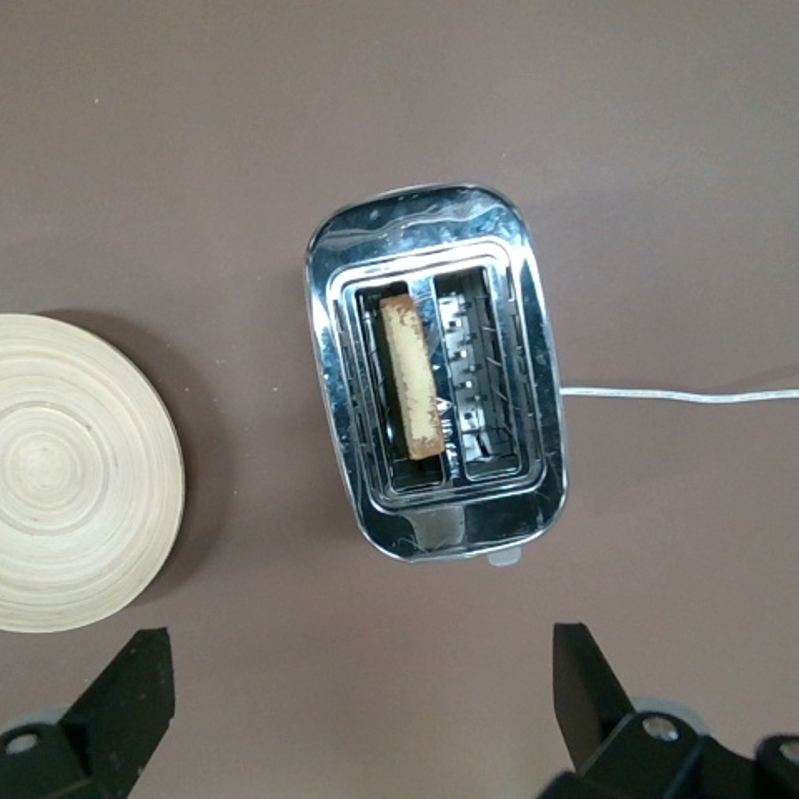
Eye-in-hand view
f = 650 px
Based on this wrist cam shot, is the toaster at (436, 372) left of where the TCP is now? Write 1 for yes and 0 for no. 0
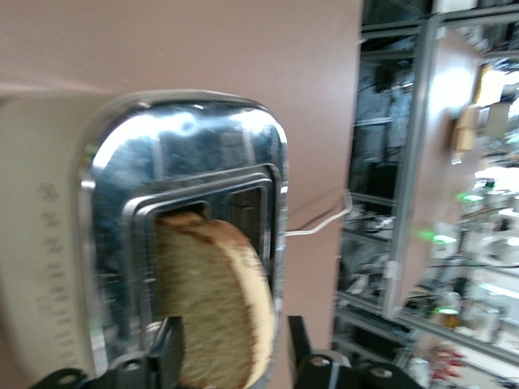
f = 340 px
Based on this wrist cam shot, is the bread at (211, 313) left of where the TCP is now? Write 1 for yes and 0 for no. 1
